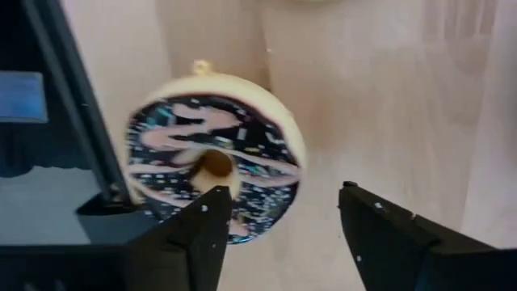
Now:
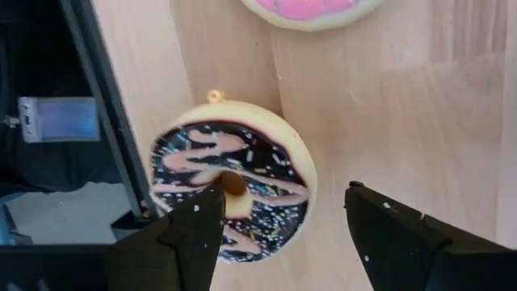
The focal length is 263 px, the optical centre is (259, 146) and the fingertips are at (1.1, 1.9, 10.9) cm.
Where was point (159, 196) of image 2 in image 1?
[136, 178]
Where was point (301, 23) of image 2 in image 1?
out of view
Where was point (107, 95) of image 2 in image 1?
[67, 64]
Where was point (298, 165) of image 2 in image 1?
[292, 144]
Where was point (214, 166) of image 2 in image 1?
[200, 145]
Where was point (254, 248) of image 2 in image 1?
[242, 231]
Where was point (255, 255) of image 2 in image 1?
[242, 237]
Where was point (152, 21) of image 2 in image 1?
out of view
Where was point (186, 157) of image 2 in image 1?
[168, 134]
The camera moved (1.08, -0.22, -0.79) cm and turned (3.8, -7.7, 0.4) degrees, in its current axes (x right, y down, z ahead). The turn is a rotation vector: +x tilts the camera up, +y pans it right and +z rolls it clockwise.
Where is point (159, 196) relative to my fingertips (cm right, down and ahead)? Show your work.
Same point in image 1: (136, 178)
Lens distortion: small
With the camera's turn undone = (136, 178) rotated by (-3.8, 7.7, -0.4) degrees = (176, 194)
Disparity in x = 176 - 159 = 17 px
Pixels from centre = 176 - 259 = -83 px
Depth = (focal length * move right - pixels from centre * move ahead) / disparity = (263 * 1.08 - (-83) * (-0.79)) / 17 = (284.04 - 65.57) / 17 = 218.47 / 17 = 12.9 cm
Right of the camera = (x - centre x) * depth / focal length = (159 - 259) * 12.9 / 263 = -4.9 cm
Down from the camera = (y - centre y) * depth / focal length = (196 - 146) * 12.9 / 263 = 2.5 cm
From the fingertips = (right, down, depth) - fingertips = (-4.9, 2.5, 12.9) - (1.1, 1.9, 10.9) = (-6.0, 0.6, 2.0) cm
Between the fingers? no
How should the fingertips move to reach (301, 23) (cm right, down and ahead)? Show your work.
Same point in image 1: out of view, so can't triangulate
Depth ~ 9.7 cm
Right of the camera = (x - centre x) * depth / focal length = (301 - 259) * 9.7 / 263 = 1.5 cm
Down from the camera = (y - centre y) * depth / focal length = (23 - 146) * 9.7 / 263 = -4.5 cm
From the fingertips = (right, down, depth) - fingertips = (1.5, -4.5, 9.7) - (1.1, 1.9, 10.9) = (0.4, -6.4, -1.2) cm
Between the fingers? no
